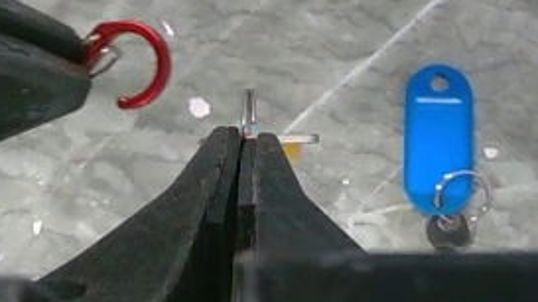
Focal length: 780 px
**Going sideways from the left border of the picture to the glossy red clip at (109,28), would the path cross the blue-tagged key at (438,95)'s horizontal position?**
no

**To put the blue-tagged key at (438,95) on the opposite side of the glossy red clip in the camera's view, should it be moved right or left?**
left

